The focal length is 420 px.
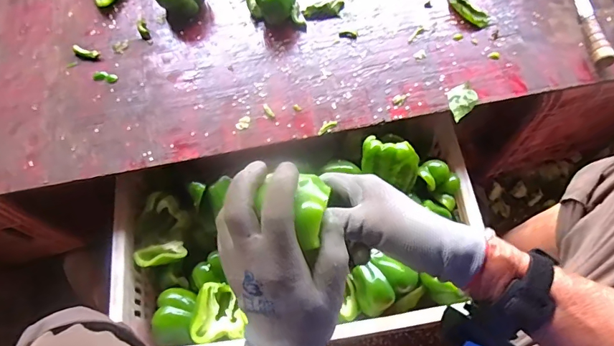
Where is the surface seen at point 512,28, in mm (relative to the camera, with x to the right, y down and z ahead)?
(305, -213, 623)

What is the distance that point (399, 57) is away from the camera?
61.0 cm

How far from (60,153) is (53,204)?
21.3cm

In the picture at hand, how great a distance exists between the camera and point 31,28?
2.232 ft

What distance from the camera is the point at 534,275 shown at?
306 mm

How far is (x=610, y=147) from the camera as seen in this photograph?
32.06 inches

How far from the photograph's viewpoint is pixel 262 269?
0.939ft

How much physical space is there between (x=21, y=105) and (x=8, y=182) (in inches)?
4.72

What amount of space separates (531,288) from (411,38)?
0.431 meters

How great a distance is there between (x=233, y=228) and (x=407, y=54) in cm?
42.8

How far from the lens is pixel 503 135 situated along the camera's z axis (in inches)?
34.47

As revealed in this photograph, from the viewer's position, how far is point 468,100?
57.2 cm

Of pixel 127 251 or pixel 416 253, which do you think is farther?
pixel 127 251

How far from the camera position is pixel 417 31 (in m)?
0.629

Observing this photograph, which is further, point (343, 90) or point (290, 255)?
point (343, 90)

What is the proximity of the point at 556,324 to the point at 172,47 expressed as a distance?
611mm

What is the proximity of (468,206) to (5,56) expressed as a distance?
28.71 inches

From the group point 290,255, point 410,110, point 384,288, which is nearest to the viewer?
point 290,255

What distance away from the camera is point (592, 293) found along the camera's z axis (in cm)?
30.0

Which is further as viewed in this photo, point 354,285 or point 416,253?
point 354,285

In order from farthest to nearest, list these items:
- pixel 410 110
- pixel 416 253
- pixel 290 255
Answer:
pixel 410 110
pixel 416 253
pixel 290 255

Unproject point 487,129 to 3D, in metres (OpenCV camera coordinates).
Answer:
(0.387, -0.091, 0.889)

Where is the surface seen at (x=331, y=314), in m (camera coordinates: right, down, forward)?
(0.018, 0.102, 0.294)
